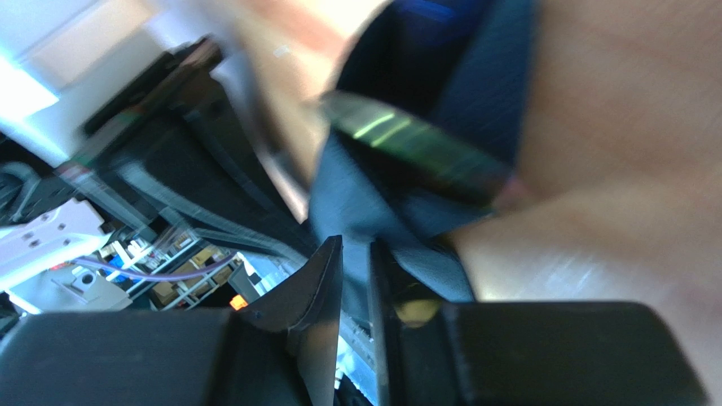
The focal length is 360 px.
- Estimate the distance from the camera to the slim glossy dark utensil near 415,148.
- 3.6in
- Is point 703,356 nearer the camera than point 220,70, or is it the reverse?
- Point 703,356
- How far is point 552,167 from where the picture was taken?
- 2.9in
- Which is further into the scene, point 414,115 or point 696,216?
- Point 414,115
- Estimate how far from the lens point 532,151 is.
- 3.0in
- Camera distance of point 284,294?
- 3.4in
